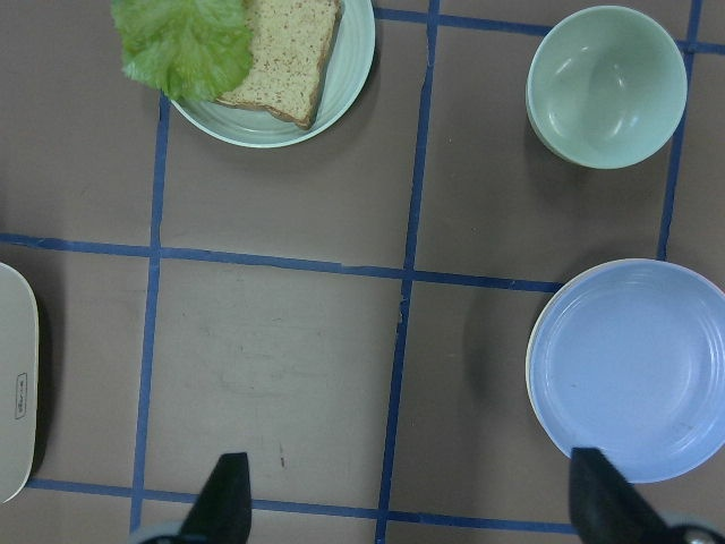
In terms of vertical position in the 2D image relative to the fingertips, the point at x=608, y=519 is further down.
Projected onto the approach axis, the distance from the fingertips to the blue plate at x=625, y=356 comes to 34.3 centimeters.
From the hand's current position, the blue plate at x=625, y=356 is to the right.
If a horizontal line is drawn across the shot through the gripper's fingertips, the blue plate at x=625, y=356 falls above it.
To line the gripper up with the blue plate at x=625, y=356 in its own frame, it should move 23.6 centimeters right and 6.1 centimeters down.
